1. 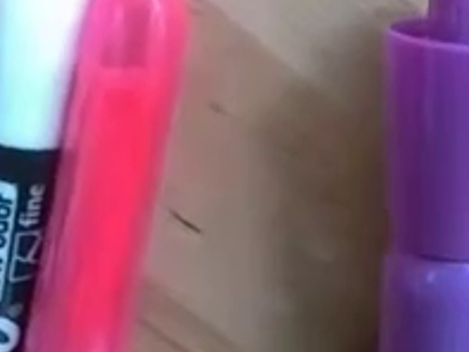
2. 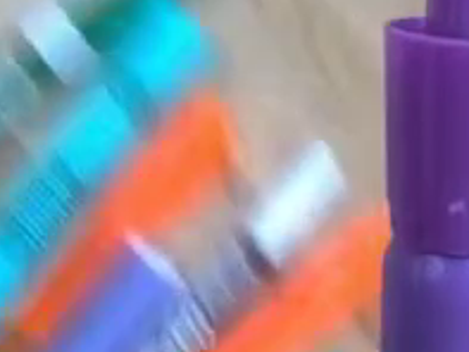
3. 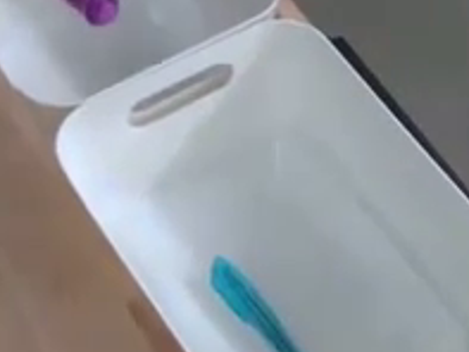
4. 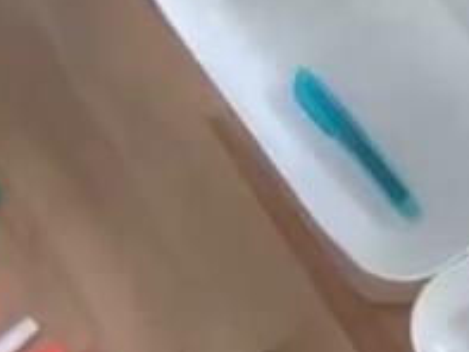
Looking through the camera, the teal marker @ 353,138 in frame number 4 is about 37 cm away.
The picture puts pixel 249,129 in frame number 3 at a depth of 43 cm.
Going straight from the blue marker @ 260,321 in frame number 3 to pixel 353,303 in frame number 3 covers 5 cm.
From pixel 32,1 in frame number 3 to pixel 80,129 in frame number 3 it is 17 cm.
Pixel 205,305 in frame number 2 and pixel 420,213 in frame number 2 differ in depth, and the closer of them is pixel 420,213 in frame number 2.
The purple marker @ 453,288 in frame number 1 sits 8 cm from the camera.
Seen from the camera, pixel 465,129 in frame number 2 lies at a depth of 8 cm.
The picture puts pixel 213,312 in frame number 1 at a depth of 9 cm.
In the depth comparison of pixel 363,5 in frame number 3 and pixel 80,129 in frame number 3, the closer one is pixel 80,129 in frame number 3.
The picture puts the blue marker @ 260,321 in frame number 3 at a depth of 38 cm.
